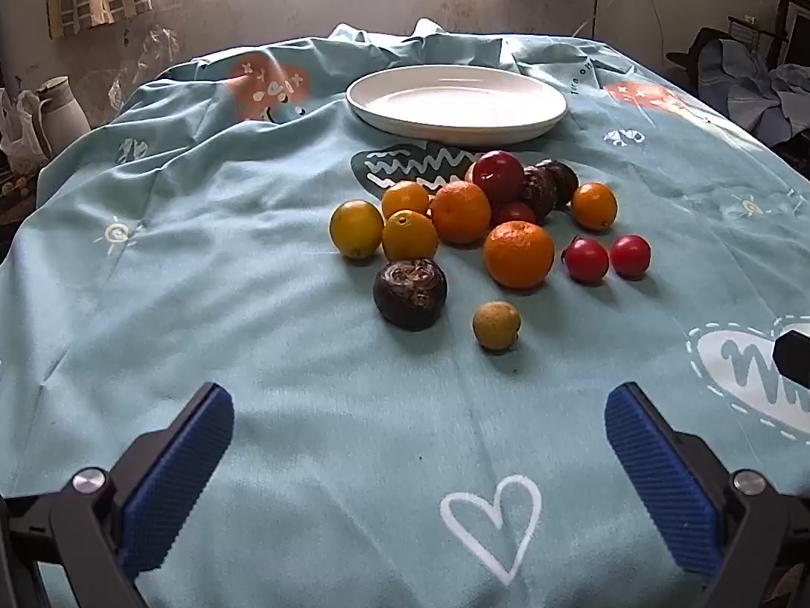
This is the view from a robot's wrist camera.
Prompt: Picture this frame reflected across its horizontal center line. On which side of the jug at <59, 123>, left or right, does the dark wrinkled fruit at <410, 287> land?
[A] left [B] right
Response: [B]

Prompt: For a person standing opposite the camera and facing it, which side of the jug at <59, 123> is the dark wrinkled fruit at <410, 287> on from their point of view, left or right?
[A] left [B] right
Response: [A]

